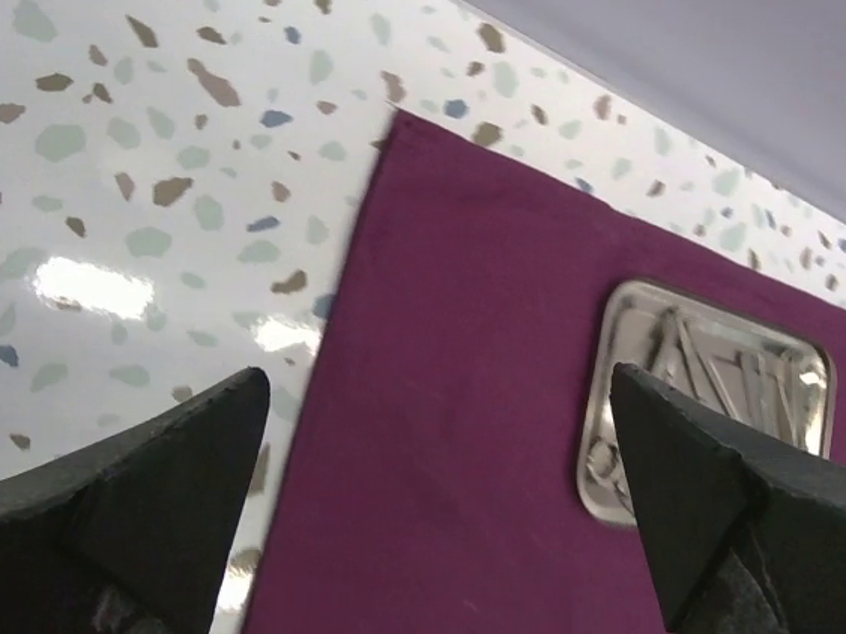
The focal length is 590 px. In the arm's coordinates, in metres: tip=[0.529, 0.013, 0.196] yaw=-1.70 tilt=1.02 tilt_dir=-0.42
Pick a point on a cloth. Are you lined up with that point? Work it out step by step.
Cloth: pixel (430, 514)
Going straight down, the gripper lands at: (307, 359)
Gap right in the picture ≈ 0.071 m
Gap up in the picture ≈ -0.088 m
Picture right, in the arm's axes = (cos(yaw), sin(yaw)) = (cos(-1.70), sin(-1.70)) = (-0.129, -0.992)
Picture up, in the arm's axes = (-sin(yaw), cos(yaw)) = (0.992, -0.129)
Move = gap right × picture right + gap up × picture up = 0.071 × (-0.129, -0.992) + (-0.088) × (0.992, -0.129) = (-0.096, -0.059) m
Goal = tip + move = (0.529, 0.013) + (-0.096, -0.059) = (0.433, -0.046) m
Distance to move = √((-0.096)² + (-0.059)²) = 0.113 m
Lined up (within 0.02 m)? 0.113 ≥ 0.02, so no
